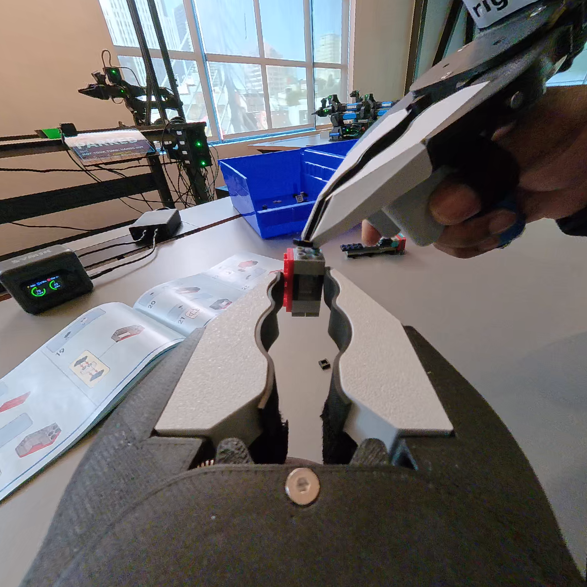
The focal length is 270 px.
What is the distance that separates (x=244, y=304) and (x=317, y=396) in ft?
0.456

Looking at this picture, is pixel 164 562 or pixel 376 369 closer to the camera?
pixel 164 562

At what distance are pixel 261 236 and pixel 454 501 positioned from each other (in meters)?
0.470

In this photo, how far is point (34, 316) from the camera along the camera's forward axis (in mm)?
346

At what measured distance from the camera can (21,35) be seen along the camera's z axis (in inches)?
68.68

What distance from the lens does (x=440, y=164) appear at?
0.123 m

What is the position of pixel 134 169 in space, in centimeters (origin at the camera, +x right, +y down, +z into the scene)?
(-118.9, -93.2, 214.6)

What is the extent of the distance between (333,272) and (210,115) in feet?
10.866

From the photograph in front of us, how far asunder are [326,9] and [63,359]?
15.477 feet

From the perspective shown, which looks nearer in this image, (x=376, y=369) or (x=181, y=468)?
(x=181, y=468)

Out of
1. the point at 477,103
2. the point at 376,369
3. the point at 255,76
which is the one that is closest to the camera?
the point at 376,369

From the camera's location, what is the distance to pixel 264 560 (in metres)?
0.041

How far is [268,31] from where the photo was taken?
2986mm

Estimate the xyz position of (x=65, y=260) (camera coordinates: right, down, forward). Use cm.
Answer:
(-28.2, -4.0, 35.5)

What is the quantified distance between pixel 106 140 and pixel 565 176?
1615mm

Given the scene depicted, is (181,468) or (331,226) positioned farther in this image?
(331,226)

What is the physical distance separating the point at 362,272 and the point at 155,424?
0.337 meters

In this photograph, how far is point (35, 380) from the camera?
24.7cm

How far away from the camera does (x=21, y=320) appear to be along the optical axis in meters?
0.340

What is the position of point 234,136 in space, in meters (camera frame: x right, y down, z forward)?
(-0.626, -1.709, 3.067)

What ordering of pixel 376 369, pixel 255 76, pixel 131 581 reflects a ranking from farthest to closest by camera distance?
1. pixel 255 76
2. pixel 376 369
3. pixel 131 581

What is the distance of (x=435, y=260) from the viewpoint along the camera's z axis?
0.383m

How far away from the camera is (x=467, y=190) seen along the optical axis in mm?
134
